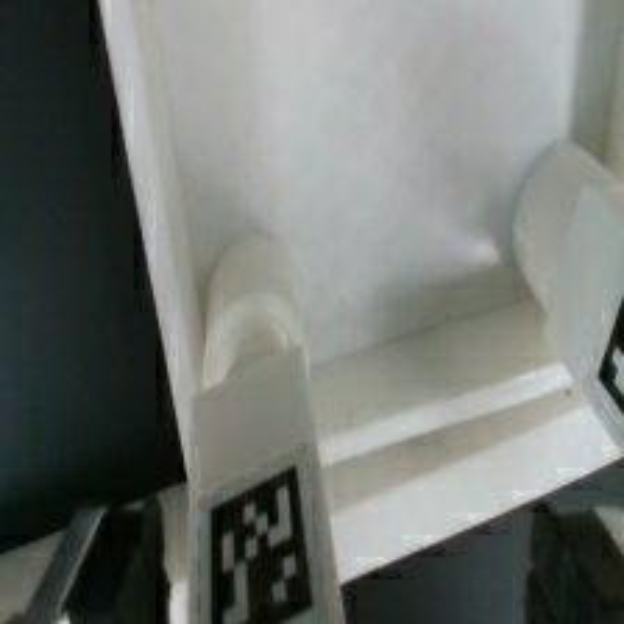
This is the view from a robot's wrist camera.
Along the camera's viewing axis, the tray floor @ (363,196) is 15.5 cm out.
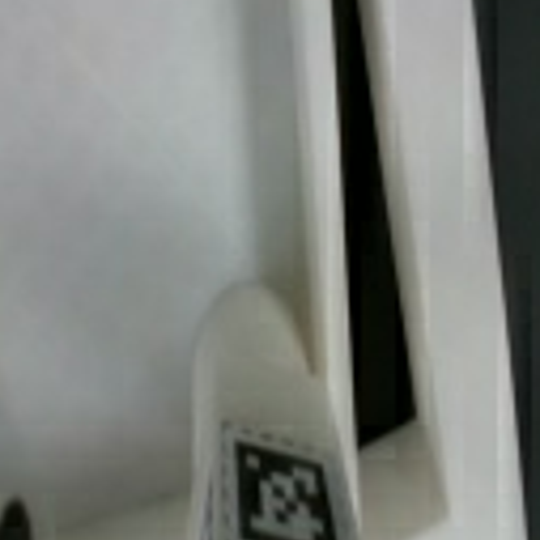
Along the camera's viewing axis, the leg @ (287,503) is 14.0 cm out.
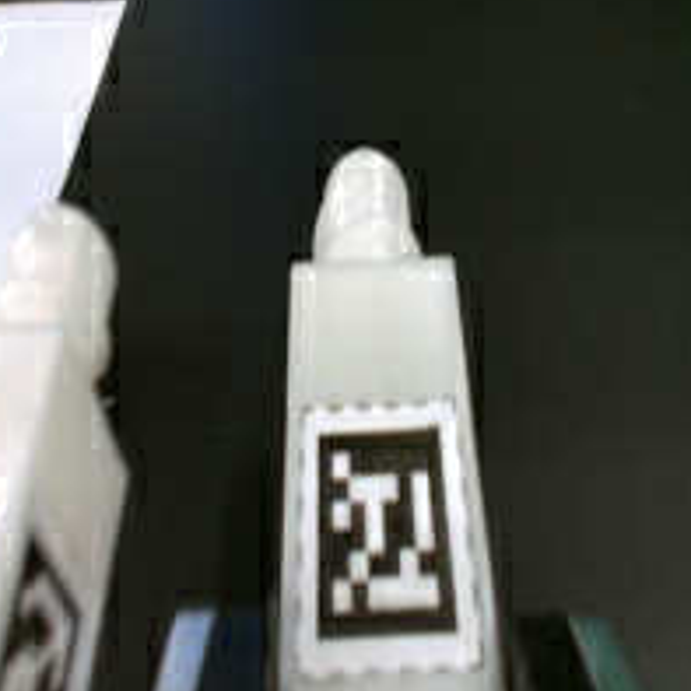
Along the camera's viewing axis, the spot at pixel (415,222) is 15.4 cm out.
